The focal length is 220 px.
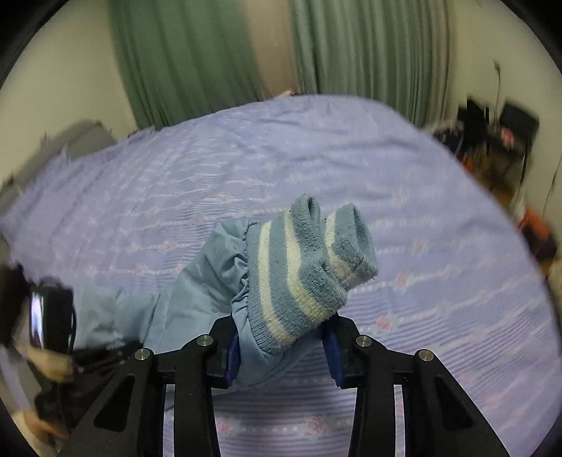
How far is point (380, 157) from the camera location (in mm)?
462

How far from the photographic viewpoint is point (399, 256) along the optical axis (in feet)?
0.897

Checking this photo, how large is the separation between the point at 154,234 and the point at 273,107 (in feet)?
2.804

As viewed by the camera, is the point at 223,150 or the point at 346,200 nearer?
the point at 346,200

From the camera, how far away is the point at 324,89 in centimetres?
155.7

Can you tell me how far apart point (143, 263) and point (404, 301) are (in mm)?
397

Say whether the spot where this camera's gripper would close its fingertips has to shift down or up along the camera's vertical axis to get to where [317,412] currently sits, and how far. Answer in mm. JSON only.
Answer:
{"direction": "down", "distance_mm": 128}

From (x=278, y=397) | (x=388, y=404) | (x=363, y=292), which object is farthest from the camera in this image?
(x=363, y=292)

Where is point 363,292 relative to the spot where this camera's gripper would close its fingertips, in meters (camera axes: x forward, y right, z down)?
(0.117, 0.094, 0.025)

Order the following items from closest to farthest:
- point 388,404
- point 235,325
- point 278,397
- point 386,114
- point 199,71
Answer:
point 388,404, point 235,325, point 278,397, point 386,114, point 199,71

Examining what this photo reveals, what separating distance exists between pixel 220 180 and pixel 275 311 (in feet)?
1.359

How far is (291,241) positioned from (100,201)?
73.7cm

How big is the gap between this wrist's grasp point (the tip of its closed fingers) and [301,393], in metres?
0.123

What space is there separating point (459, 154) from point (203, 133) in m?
2.084

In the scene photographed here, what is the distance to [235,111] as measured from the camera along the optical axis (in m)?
0.913

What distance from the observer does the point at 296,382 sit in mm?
184

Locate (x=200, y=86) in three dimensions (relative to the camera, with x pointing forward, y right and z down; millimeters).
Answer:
(1543, -799, -1467)

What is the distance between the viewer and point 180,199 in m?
0.415

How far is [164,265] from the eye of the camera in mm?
303

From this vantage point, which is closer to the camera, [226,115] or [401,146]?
[401,146]

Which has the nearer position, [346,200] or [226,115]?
[346,200]

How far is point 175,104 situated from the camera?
163.4cm

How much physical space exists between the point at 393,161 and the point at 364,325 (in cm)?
40.8

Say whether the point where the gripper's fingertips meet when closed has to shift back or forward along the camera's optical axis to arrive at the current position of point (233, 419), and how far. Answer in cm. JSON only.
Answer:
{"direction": "forward", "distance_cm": 2.8}

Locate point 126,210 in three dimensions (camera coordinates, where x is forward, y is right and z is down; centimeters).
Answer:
(42.5, -39.0, -7.8)

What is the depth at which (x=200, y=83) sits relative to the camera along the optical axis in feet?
5.005

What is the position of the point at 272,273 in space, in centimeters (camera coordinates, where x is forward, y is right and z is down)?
(9.0, -0.5, 1.3)
